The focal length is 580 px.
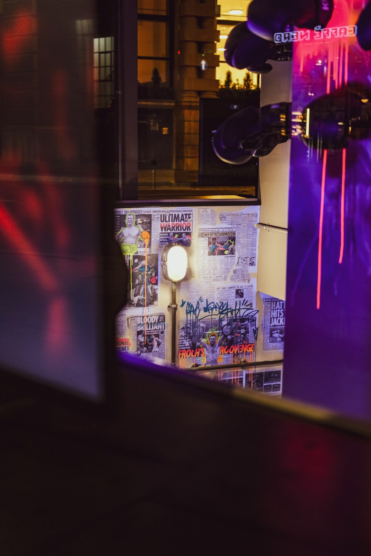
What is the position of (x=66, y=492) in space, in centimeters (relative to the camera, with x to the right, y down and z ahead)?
(-31, 55, 151)

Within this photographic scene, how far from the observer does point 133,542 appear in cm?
130

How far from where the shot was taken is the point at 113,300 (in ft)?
10.9

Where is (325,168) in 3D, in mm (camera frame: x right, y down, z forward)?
(669, -522, 2789)

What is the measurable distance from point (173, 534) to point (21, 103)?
8.96 ft

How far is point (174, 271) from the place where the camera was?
3930mm

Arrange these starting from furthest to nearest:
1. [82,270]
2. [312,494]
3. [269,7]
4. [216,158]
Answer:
1. [216,158]
2. [82,270]
3. [269,7]
4. [312,494]

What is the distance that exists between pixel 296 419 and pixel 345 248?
1.09 metres

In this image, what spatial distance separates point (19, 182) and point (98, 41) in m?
0.98

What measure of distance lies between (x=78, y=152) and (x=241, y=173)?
1.20m

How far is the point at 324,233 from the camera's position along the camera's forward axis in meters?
2.92

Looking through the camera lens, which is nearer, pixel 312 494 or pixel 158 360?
pixel 312 494

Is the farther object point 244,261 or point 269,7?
point 244,261

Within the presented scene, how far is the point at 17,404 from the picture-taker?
2.12m

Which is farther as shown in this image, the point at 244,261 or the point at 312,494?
the point at 244,261

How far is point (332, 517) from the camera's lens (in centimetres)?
139

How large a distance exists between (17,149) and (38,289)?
3.01 ft

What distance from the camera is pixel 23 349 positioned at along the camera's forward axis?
2.72m

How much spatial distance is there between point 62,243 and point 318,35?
1.66 meters

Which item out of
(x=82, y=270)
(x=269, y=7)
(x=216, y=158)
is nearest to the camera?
(x=269, y=7)

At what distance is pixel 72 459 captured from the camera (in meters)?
1.69

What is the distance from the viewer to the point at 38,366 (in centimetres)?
257

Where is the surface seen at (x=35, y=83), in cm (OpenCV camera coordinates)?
(-85, -110, 329)
